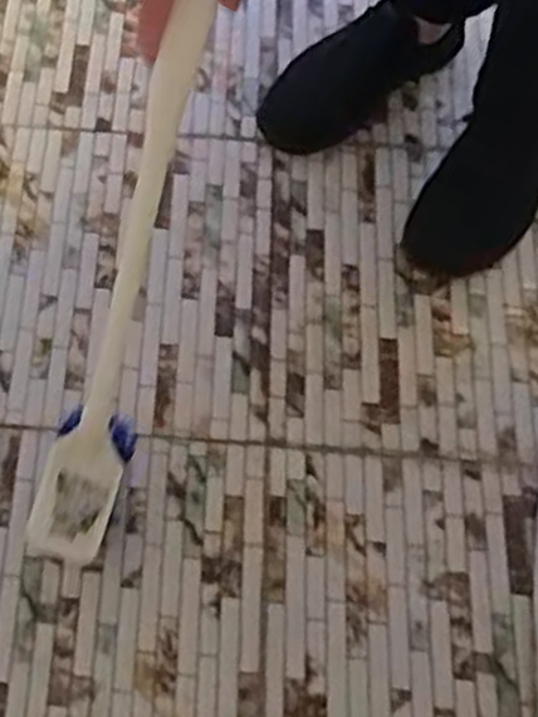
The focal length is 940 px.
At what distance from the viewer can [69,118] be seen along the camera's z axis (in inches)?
35.88

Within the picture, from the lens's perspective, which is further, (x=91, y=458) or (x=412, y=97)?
(x=412, y=97)

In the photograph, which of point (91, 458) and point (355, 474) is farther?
point (355, 474)

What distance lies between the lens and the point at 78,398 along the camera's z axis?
81.6cm

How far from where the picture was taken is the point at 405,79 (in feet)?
3.106

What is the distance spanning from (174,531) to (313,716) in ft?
0.559

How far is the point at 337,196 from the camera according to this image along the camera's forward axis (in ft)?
2.976

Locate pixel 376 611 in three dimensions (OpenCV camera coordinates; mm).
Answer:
(81, 196, 783)

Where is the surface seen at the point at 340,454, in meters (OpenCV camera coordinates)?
(0.057, 0.079, 0.824)

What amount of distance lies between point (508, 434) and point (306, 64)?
39.4 cm

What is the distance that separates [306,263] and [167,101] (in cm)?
32.8

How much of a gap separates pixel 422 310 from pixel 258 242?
160 millimetres

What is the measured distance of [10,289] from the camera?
838 millimetres

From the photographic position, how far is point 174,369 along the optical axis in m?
0.832

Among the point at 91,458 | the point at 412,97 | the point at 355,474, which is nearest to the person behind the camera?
the point at 91,458

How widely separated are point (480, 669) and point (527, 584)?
76 millimetres

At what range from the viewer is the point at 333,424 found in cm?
83.3

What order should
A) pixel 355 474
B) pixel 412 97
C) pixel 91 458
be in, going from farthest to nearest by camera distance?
pixel 412 97 → pixel 355 474 → pixel 91 458

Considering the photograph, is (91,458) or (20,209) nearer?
(91,458)

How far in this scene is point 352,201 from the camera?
35.71 inches

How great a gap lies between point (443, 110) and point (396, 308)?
0.227 metres

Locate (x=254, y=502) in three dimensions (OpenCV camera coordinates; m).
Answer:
(-0.014, 0.117, 0.801)

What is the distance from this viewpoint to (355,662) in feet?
2.527
